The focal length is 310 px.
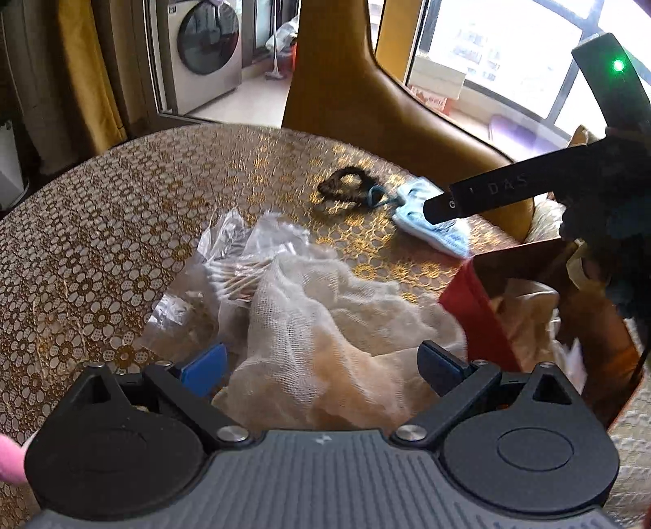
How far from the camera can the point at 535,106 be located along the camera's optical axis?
1579 mm

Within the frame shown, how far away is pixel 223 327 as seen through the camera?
0.627 feet

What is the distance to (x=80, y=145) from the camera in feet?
3.306

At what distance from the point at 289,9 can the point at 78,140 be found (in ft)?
5.965

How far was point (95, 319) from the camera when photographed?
0.668 ft

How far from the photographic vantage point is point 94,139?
975mm

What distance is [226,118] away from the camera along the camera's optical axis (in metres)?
1.428

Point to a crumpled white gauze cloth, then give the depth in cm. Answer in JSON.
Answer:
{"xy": [326, 322], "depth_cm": 17.6}

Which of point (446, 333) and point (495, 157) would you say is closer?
point (446, 333)

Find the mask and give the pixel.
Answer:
(431, 228)

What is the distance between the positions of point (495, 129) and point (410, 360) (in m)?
2.122

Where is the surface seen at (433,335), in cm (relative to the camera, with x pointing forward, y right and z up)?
(19.6, 7.6, -4.4)

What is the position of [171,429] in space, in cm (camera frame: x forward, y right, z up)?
(5.1, -3.1, -3.3)

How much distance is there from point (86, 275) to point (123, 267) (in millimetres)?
45

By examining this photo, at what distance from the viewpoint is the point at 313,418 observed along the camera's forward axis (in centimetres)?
14.6

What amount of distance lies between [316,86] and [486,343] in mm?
597

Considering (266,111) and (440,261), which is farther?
(266,111)

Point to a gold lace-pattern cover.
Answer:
(102,244)

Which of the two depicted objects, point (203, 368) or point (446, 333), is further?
point (446, 333)

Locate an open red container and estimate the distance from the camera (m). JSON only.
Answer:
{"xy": [484, 313], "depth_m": 0.180}

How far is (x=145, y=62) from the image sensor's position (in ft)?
2.974
